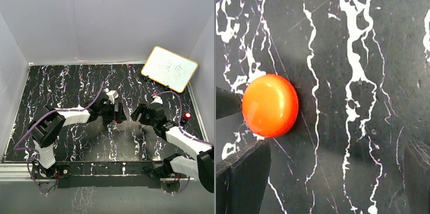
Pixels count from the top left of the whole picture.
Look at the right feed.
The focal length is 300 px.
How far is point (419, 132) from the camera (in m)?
0.192
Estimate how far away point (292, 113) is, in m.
0.225
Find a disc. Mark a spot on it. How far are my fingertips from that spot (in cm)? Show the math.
Where the fingertips would meet: pixel (336, 145), depth ≈ 14.9 cm
Disc: pixel (270, 105), depth ≈ 22.1 cm
Forward = object depth - fingertip depth = 22.1 - 14.9 = 7.2 cm
Right of the fingertips ≈ -5.3 cm
Down from the fingertips ≈ -2.1 cm
Total distance = √(forward² + right² + down²) = √(7.2² + (-5.3)² + (-2.1)²) = 9.2 cm
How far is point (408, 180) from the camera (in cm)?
13.9
